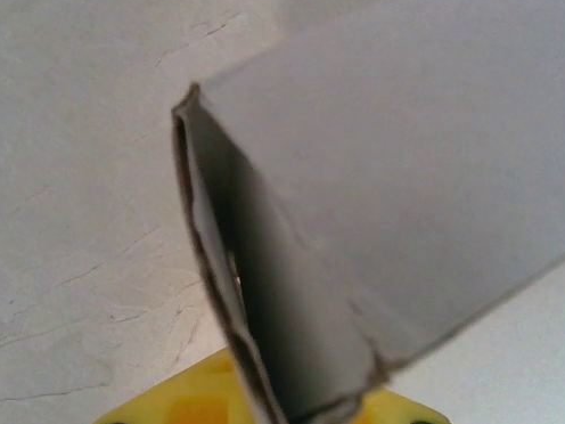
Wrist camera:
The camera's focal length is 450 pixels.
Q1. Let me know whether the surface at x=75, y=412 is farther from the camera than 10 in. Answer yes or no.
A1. no

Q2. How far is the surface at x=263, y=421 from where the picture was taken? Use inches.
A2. 2.5 in

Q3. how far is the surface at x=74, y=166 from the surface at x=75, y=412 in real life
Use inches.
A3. 3.6 in

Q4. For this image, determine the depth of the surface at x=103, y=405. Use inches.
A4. 6.6 in

